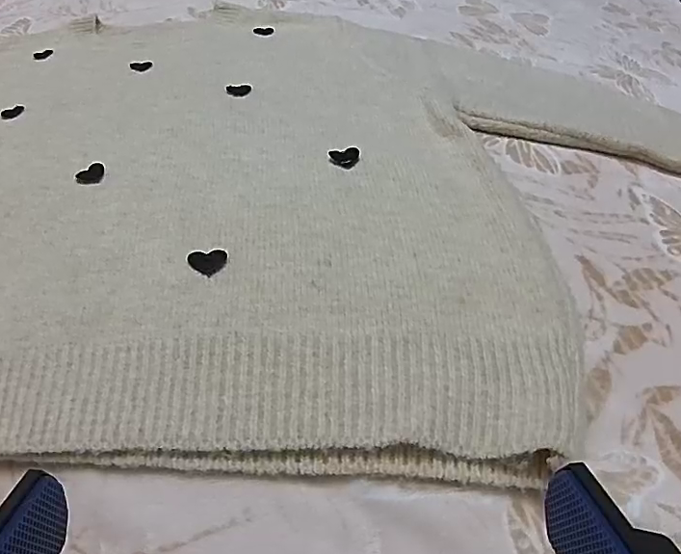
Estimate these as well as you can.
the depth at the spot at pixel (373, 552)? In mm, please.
Around 203 millimetres.

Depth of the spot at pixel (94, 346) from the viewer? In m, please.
The spot at pixel (94, 346) sits about 0.252 metres away.

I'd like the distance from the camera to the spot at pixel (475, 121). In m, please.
Roughly 0.449 metres from the viewpoint.

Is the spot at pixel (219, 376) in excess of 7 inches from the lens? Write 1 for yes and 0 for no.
1

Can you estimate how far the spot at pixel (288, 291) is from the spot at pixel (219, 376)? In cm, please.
Roughly 5.9 centimetres.

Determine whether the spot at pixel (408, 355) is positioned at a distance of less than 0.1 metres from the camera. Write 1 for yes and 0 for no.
0

